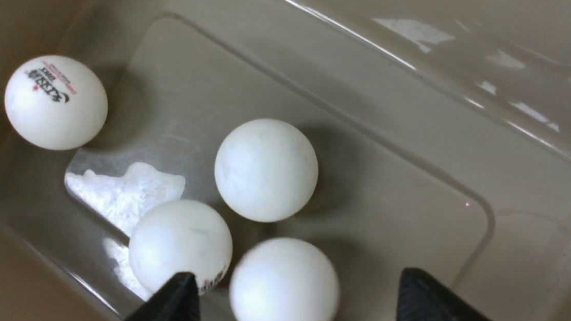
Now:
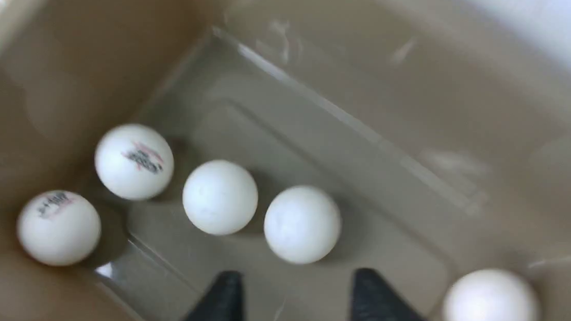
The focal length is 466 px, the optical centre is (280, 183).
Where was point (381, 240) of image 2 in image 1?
[383, 178]
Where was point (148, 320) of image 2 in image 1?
[103, 297]
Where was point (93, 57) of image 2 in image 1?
out of view
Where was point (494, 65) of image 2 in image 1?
out of view
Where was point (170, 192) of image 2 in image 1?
[110, 139]
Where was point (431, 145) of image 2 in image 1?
[444, 34]
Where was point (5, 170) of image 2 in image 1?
out of view
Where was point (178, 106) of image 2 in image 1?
[107, 25]
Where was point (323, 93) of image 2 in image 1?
out of view
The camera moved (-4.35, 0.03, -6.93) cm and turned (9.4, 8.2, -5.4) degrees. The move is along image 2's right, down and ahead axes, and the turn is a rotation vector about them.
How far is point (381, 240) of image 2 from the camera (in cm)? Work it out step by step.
Match in image 1: (383, 178)
Lens distortion: small
Corrected for the turn = (383, 178) rotated by (-9.4, -8.2, 5.4) degrees = (312, 261)
Shift in x = 312 - 381 = -69 px
Pixels from centre = 312 - 280 = 32 px
Depth = (focal length * move right - pixels from centre * move ahead) / shift = (466 * (-4.35) - 32 * (-6.93)) / (-69) = (-2027.1 - (-221.76)) / (-69) = -1805.34 / (-69) = 26.2 cm
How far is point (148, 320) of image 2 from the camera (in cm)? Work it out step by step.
Match in image 1: (103, 297)
Lens distortion: small
Corrected for the turn = (103, 297) rotated by (-9.4, -8.2, 5.4) degrees = (-7, 371)
Shift in x = -7 - 148 = -155 px
Pixels from centre = -7 - 280 = -287 px
Depth = (focal length * move right - pixels from centre * move ahead) / shift = (466 * (-4.35) - (-287) * (-6.93)) / (-155) = (-2027.1 - 1988.91) / (-155) = -4016.01 / (-155) = 25.9 cm
